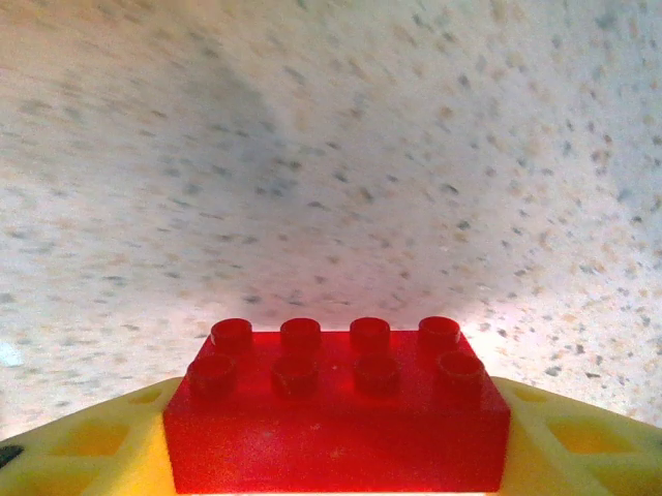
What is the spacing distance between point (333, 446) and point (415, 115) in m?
0.080

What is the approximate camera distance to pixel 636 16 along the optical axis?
0.313 ft

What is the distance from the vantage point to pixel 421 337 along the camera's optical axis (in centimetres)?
9.5

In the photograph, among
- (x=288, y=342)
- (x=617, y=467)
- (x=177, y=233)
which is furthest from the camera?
(x=177, y=233)

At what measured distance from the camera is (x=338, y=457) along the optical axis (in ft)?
0.248

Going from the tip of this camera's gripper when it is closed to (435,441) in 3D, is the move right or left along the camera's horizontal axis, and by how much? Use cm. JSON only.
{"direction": "right", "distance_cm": 1.8}

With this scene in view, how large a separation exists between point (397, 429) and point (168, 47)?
103mm

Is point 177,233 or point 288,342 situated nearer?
point 288,342

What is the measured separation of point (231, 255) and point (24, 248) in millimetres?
61

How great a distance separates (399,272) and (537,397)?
48 millimetres

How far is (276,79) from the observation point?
0.102 metres

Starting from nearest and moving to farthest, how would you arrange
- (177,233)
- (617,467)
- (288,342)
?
(617,467) < (288,342) < (177,233)

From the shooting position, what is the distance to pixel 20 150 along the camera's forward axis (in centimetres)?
10.9

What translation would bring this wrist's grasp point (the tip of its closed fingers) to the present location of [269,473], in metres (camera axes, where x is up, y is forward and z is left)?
(-0.008, -0.017, 0.013)

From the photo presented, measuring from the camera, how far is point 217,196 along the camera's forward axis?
11.1 cm

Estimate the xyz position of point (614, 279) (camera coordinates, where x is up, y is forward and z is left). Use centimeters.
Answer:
(-0.8, 11.3, -8.0)

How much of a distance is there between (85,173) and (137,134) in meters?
0.019

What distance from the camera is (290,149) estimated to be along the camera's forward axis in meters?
0.107

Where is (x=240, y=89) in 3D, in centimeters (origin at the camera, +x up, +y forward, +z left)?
(4.2, 10.3, 2.4)

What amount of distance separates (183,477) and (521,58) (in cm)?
12.0

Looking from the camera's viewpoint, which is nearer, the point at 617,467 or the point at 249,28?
the point at 617,467

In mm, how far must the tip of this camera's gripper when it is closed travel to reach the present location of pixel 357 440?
19

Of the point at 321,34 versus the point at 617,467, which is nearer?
the point at 617,467

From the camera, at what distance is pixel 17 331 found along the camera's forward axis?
0.125 meters

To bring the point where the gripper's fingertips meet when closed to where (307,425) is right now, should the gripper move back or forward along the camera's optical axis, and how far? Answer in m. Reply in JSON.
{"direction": "back", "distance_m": 0.020}

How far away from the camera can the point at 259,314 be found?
0.120m

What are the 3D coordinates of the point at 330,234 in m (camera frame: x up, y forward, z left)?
(0.005, 0.113, 0.001)
